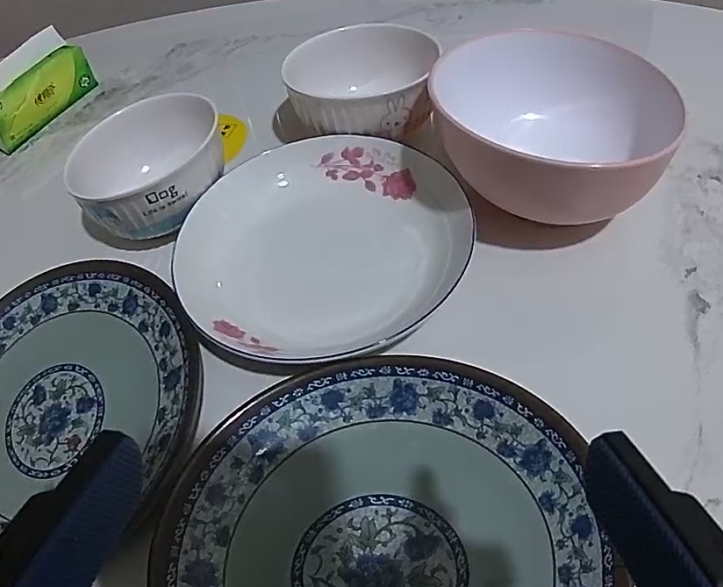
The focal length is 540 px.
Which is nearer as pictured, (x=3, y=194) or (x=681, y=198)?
(x=681, y=198)

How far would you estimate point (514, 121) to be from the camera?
352mm

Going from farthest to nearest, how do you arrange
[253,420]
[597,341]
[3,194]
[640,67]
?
[3,194] → [640,67] → [597,341] → [253,420]

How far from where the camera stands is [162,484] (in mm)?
226

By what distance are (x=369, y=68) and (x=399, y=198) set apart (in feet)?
0.457

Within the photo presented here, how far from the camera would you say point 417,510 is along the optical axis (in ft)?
0.718

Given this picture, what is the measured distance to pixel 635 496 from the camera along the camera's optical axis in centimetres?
8.4

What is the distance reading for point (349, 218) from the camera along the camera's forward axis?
0.336 meters

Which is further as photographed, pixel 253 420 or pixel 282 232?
pixel 282 232

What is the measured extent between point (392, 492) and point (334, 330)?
93 millimetres

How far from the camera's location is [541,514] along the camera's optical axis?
20.5 cm

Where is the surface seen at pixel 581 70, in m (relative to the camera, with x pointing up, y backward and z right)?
(0.149, -0.320, 0.149)

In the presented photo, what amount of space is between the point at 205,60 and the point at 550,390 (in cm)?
48.3

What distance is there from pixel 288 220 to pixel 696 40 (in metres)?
0.490

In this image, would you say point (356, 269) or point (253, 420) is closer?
point (253, 420)

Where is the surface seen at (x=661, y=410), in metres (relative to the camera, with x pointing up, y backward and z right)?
(-0.059, -0.234, 0.148)

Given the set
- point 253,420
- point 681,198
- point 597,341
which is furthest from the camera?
point 681,198

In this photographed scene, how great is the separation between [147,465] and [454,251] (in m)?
0.193

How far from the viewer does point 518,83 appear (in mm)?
336

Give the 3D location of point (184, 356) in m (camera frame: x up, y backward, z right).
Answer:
(-0.033, -0.265, -0.090)

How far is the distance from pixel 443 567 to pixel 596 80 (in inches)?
12.12

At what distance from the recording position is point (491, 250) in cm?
31.0

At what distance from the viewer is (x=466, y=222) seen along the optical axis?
0.947 ft
